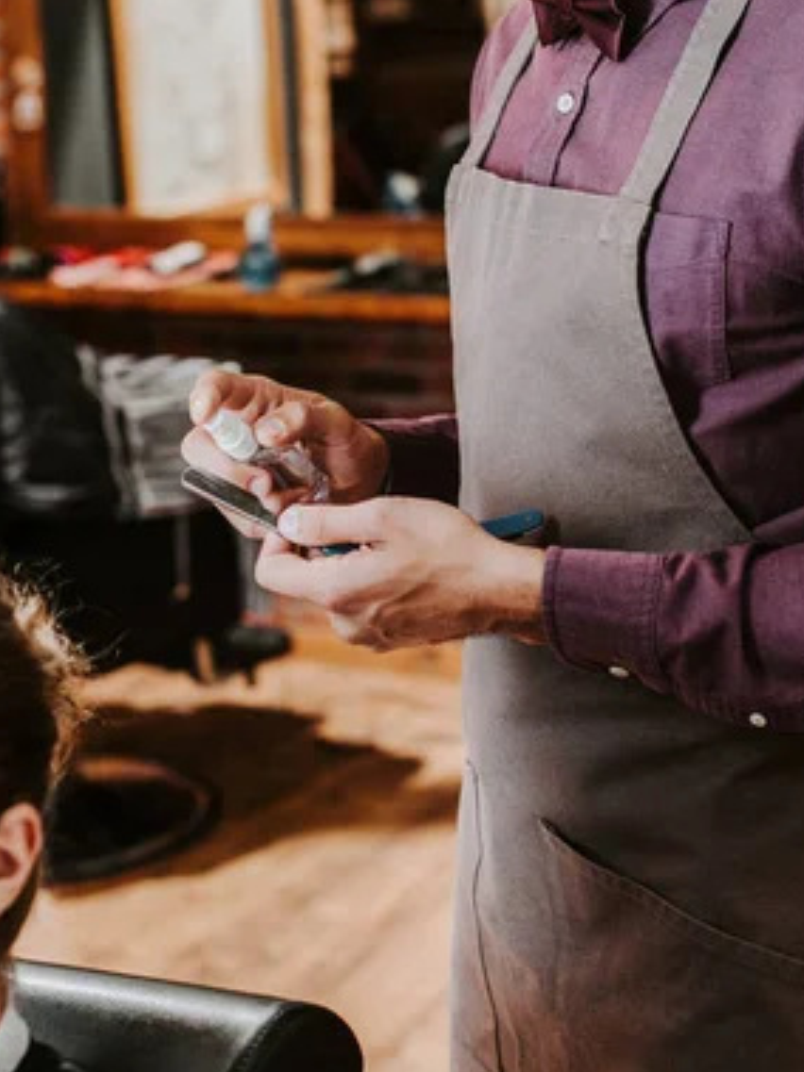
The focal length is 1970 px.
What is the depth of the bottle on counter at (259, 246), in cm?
448.4
